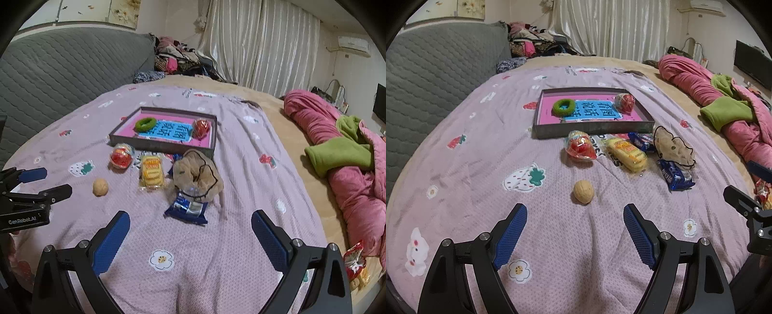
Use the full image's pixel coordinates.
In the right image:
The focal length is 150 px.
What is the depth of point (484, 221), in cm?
17.9
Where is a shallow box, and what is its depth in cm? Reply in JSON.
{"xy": [593, 129], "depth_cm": 33.9}
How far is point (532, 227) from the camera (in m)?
0.18
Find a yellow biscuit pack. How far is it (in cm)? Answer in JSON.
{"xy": [626, 154], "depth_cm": 25.0}
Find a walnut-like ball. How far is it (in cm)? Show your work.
Pixel: (584, 192)
Opposite edges: (583, 180), (583, 204)
Size in the image = 204 - 180 = 24 px
Actual size ≈ 3.6 cm
Depth = focal length · actual size / size in the image = 150 · 3.6 / 24 = 22.5 cm
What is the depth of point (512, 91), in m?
0.52
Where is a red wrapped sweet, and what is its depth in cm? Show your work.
Pixel: (580, 148)
Opposite edges: (566, 151), (591, 143)
Size in the image = √((591 - 566)² + (151 - 143)²) = 26 px
Actual size ≈ 4.6 cm
Depth = focal length · actual size / size in the image = 150 · 4.6 / 26 = 26.5 cm
